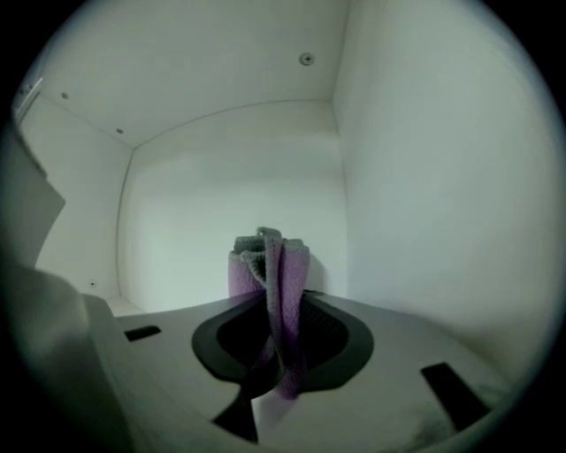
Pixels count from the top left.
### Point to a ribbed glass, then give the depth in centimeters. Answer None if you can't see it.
None

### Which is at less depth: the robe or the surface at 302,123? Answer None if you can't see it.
None

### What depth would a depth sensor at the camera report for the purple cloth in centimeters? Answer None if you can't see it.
9.7 centimetres

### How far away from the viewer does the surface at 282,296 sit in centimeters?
9.3 centimetres

